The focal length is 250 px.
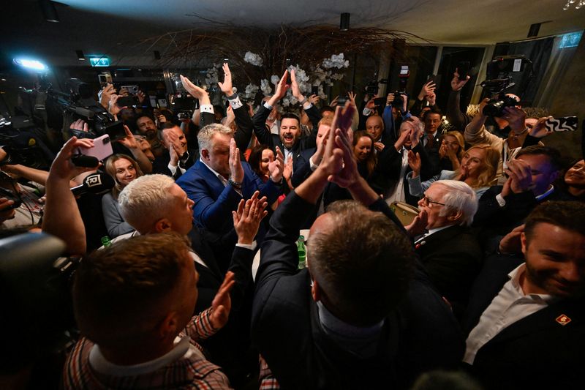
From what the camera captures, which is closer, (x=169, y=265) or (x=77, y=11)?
(x=169, y=265)

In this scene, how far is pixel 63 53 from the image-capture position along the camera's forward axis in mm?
5176

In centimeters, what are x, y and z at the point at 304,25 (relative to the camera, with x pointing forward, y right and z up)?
(347, 17, 238)

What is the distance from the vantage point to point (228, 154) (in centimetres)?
199

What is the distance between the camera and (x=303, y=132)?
3.93 m

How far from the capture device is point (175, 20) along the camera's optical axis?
3254 mm

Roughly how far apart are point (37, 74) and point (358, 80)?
586 cm

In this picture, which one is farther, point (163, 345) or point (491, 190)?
point (491, 190)

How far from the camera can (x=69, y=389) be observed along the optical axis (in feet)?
2.11

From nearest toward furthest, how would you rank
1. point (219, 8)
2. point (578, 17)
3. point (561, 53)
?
point (219, 8)
point (578, 17)
point (561, 53)

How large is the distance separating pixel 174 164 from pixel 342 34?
2.82 meters

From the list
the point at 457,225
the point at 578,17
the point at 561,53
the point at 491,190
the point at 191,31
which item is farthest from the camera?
the point at 561,53

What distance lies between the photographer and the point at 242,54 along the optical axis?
3594 millimetres

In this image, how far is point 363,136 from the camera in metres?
2.58

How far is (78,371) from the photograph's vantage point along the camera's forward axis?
67 cm

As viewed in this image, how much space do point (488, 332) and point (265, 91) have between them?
10.7 feet

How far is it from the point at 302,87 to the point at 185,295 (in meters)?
3.16

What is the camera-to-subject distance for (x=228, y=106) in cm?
380

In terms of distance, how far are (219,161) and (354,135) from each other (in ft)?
5.03

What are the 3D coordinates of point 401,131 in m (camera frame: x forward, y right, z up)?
(3.14, 1.38, 0.81)

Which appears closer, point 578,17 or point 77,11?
point 77,11

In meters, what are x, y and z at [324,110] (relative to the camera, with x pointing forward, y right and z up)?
(4.06, 0.52, 1.38)

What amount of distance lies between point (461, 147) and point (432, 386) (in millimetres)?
3147
